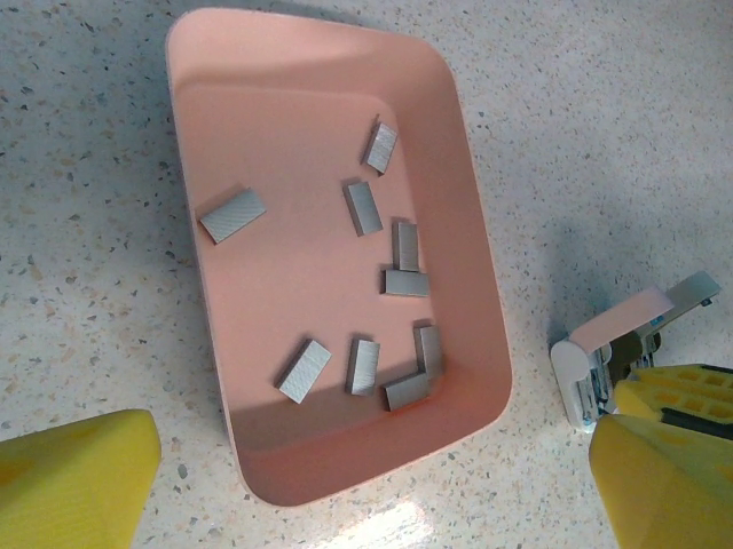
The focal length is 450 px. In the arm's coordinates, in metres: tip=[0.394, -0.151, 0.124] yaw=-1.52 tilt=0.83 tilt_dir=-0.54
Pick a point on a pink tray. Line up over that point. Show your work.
Pink tray: pixel (281, 94)
Where the gripper would land: (237, 396)
Error right in the picture: about 0.011 m
Error up in the picture: about 0.140 m
Picture right, in the arm's axes = (cos(yaw), sin(yaw)) = (cos(-1.52), sin(-1.52)) = (0.051, -0.999)
Picture up, in the arm's axes = (-sin(yaw), cos(yaw)) = (0.999, 0.051)
Move = error right * picture right + error up * picture up = 0.011 * (0.051, -0.999) + 0.140 * (0.999, 0.051) = (0.140, -0.004) m
Goal = tip + move = (0.394, -0.151) + (0.140, -0.004) = (0.534, -0.155) m
Distance to move = sqrt(0.140^2 + (-0.004)^2) = 0.140 m
Lined up already (within 0.02 m)? 0.140 >= 0.02, so no
